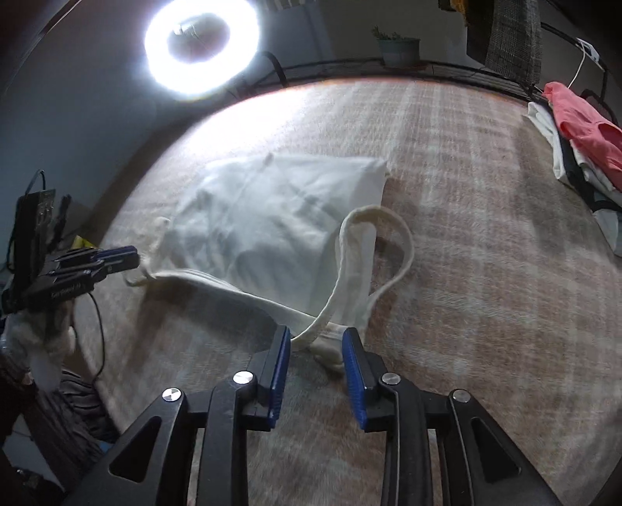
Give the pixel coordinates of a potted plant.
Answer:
[400,48]

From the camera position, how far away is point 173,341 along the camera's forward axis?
0.171 metres

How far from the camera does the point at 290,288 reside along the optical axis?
0.157 metres

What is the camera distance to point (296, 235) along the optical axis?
0.166m

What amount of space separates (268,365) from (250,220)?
13.2 cm

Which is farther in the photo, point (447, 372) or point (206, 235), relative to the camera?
point (206, 235)

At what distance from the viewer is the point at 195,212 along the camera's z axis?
226mm

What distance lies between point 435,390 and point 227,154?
13.69 inches

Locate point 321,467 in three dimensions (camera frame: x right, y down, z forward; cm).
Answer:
(0.5, 11.1, 10.2)

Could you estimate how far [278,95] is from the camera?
376 mm

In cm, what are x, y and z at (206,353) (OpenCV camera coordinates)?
(-7.9, 6.1, 15.8)

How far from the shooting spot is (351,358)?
91 mm

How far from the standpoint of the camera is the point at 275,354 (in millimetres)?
92

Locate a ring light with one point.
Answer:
[201,46]

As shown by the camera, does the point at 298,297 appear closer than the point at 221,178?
Yes

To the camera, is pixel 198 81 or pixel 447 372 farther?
pixel 198 81

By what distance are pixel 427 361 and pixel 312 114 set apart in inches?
12.58

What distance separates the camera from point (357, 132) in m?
0.230

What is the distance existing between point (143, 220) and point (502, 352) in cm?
43.4
